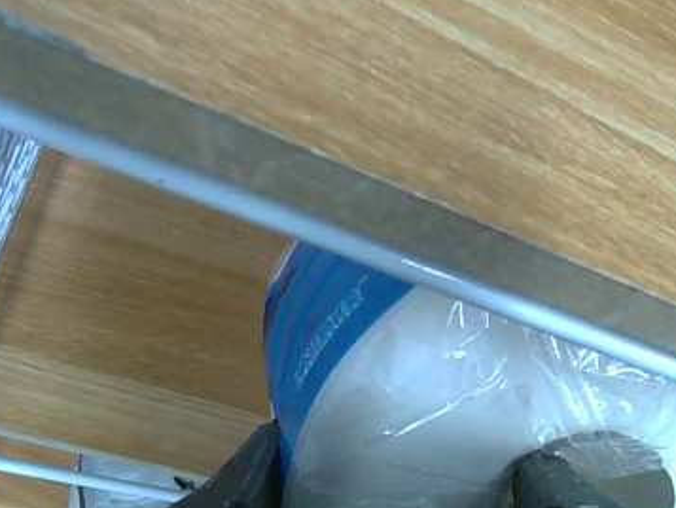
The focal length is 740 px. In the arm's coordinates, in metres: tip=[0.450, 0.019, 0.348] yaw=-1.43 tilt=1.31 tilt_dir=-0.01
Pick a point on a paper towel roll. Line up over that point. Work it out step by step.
Paper towel roll: at (421, 417)
Going straight down, the gripper lands at: (404, 438)
Gap right in the image: about -0.011 m (measured parallel to the ground, though from here the point appears right of the landing spot)
Gap up in the image: about -0.004 m
Image right, in the arm's axes = (cos(yaw), sin(yaw)) = (cos(-1.43), sin(-1.43)) = (0.140, -0.990)
Image up, in the arm's axes = (-sin(yaw), cos(yaw)) = (0.990, 0.140)
Move = gap right * image right + gap up * image up = -0.011 * (0.140, -0.990) + (-0.004) * (0.990, 0.140) = (-0.005, 0.010) m
Target = tip + move = (0.450, 0.019) + (-0.005, 0.010) = (0.445, 0.029) m
Length of the move = sqrt((-0.005)^2 + 0.010^2) = 0.011 m
Lined up before moving (within 0.02 m)? 0.011 < 0.02, so yes
